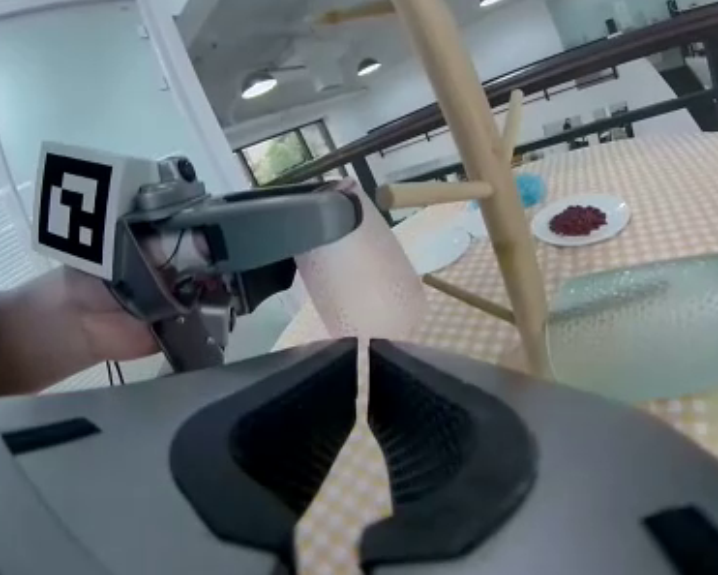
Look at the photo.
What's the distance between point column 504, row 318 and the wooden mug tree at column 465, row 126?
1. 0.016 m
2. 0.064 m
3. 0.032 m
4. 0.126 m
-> 4.
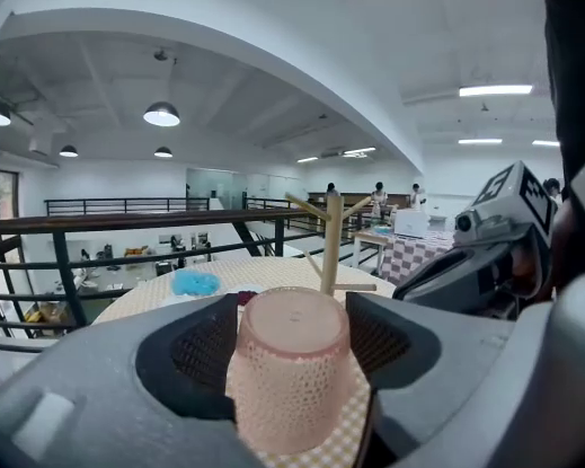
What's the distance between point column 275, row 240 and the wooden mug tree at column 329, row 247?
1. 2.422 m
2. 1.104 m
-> 2.
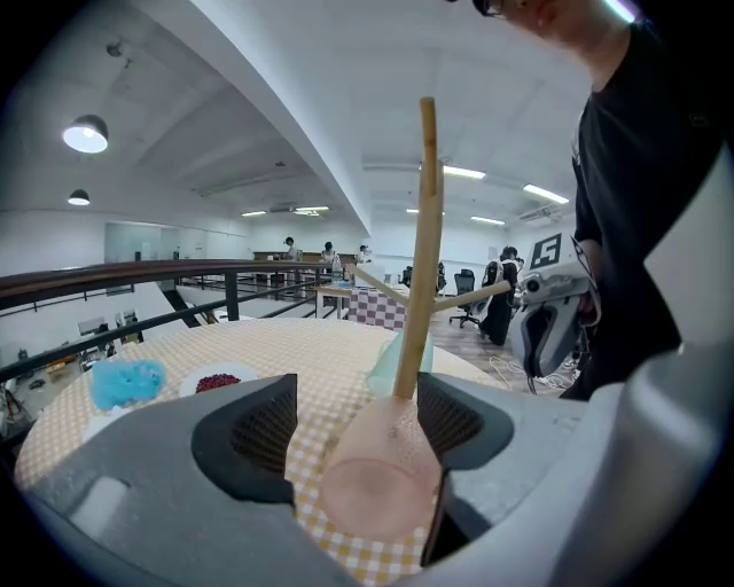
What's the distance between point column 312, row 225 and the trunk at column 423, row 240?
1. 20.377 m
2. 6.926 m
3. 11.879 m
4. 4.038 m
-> 2.
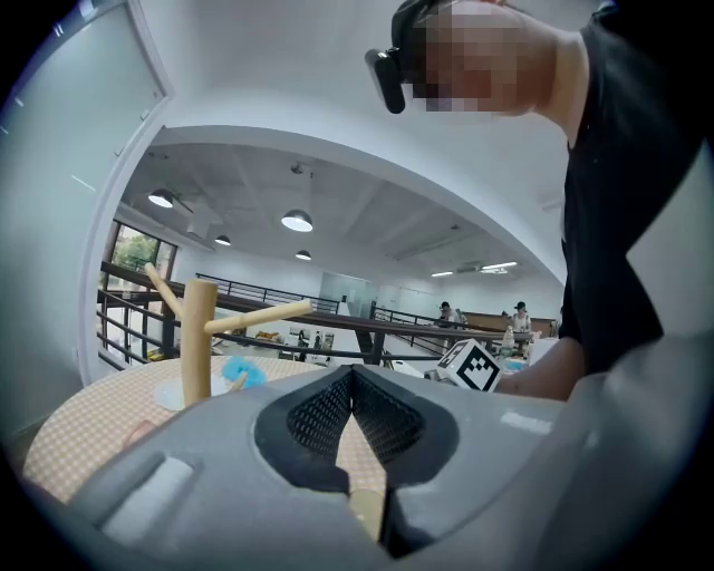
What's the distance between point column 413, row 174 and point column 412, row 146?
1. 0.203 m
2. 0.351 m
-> 2.
